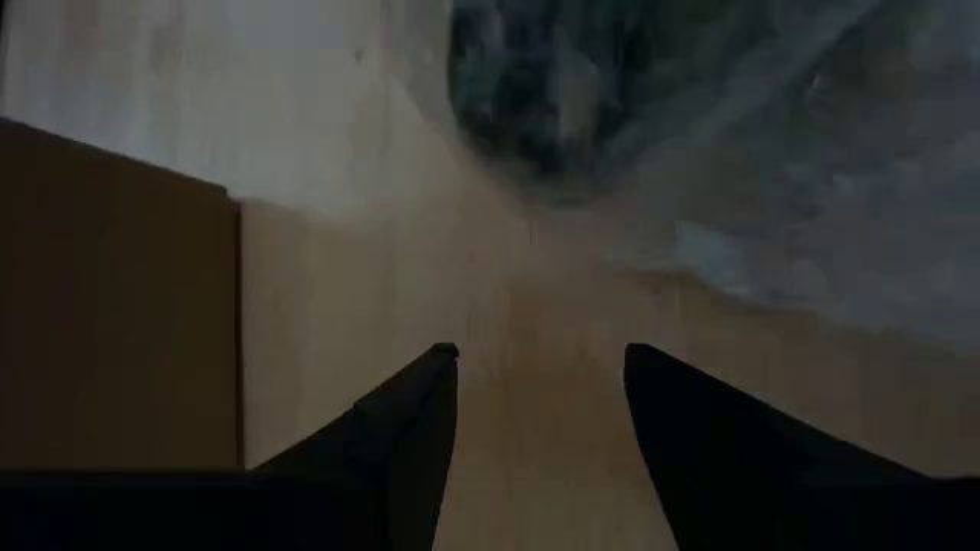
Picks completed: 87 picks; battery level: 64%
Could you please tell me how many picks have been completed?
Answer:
87 picks
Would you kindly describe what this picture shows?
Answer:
In a dimly lit view, two dark gripper fingers point over a light brown surface, with a brown box-like object on the left and crumpled see-through plastic with something dark green at the top right.
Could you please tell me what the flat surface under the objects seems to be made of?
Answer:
Wood or wood-look material
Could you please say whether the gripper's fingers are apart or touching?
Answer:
Apart
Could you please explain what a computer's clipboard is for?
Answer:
It temporarily holds copied or cut data so that it can be pasted elsewhere.
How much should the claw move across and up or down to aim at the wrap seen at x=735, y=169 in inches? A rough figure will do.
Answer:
right by 2, then up by 2
